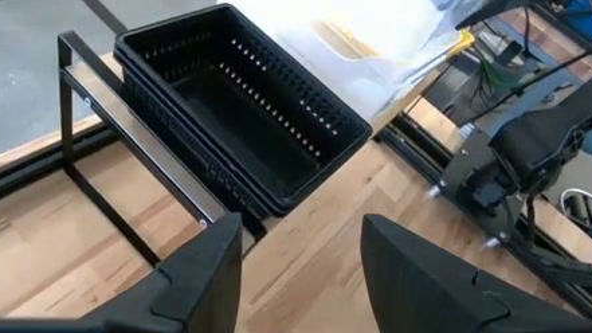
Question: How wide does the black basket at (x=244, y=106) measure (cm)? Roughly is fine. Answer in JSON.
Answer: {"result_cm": 16}

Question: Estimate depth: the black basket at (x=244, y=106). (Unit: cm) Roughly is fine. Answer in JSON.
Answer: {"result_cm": 36}

